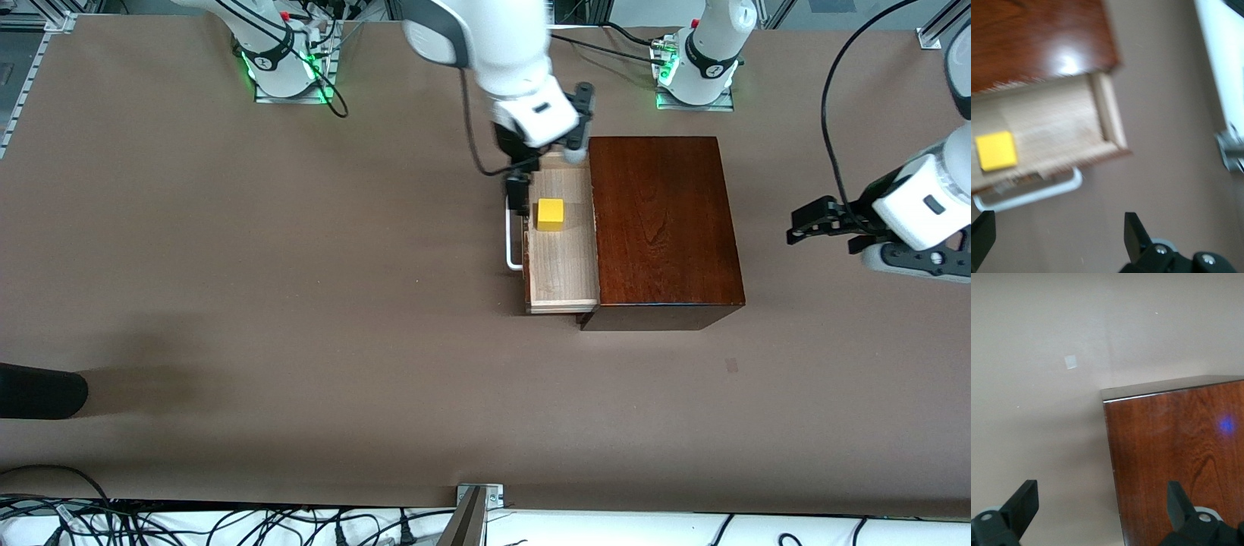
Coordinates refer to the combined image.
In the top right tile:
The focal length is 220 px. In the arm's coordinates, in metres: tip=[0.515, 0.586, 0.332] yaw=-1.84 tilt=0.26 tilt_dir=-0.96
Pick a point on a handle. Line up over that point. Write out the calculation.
Handle: at (1035, 194)
Going straight down, the gripper lands at: (1045, 176)
Offset right in the picture: about -0.020 m
Offset up in the picture: about -0.016 m
Picture right, in the arm's axes = (cos(yaw), sin(yaw)) = (cos(-1.84), sin(-1.84)) = (-0.266, -0.964)
Picture up, in the arm's axes = (-sin(yaw), cos(yaw)) = (0.964, -0.266)
Move = offset right * picture right + offset up * picture up = -0.020 * (-0.266, -0.964) + (-0.016) * (0.964, -0.266) = (-0.010, 0.024) m
Target = tip + move = (0.515, 0.586) + (-0.010, 0.024) = (0.505, 0.610) m
Distance to move = sqrt((-0.010)^2 + 0.024^2) = 0.026 m
Lined up before moving (within 0.02 m)? 0.026 >= 0.02, so no
